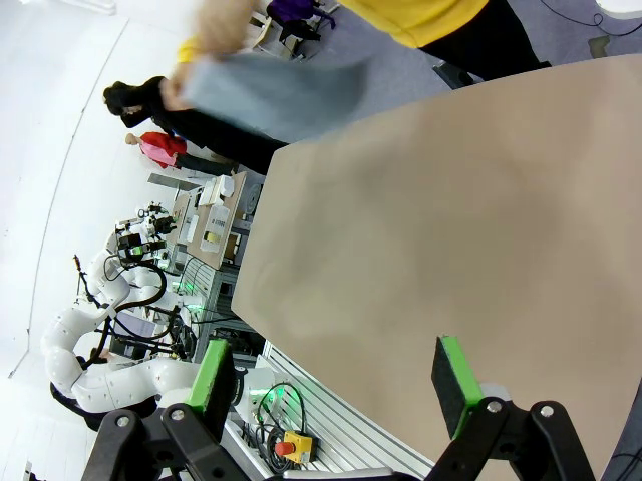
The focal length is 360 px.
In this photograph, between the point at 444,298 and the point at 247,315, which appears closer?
the point at 444,298

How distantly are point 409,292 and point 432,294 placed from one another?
0.049 meters

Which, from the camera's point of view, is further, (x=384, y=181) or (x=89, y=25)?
(x=89, y=25)

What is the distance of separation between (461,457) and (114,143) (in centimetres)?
488.8

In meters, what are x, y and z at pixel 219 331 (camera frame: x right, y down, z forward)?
(-0.675, 0.557, 2.268)

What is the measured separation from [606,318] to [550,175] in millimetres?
201

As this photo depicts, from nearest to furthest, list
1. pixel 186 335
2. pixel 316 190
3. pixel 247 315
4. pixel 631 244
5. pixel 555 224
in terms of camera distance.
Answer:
pixel 631 244, pixel 555 224, pixel 316 190, pixel 247 315, pixel 186 335

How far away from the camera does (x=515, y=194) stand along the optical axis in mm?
452

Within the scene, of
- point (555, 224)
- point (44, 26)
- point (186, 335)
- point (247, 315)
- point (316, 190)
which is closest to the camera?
point (555, 224)

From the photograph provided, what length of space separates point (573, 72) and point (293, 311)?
2.523ft

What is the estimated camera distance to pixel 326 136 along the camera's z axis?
38.48 inches

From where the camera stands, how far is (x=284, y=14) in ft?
10.891

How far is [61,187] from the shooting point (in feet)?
11.901

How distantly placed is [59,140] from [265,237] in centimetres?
408.8

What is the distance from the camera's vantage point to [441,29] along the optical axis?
70.0 centimetres

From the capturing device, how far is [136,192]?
4.161 m

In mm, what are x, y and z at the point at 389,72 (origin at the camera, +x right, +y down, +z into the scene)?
(487, -1259, 2407)

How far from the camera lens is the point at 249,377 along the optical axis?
1070mm

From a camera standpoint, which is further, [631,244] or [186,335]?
[186,335]

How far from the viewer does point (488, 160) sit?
0.505 metres

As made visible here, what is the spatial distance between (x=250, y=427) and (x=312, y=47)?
4.175 metres

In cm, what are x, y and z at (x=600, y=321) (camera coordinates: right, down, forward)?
(30.7, 8.3, 31.2)

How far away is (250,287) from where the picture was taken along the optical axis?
114.6cm
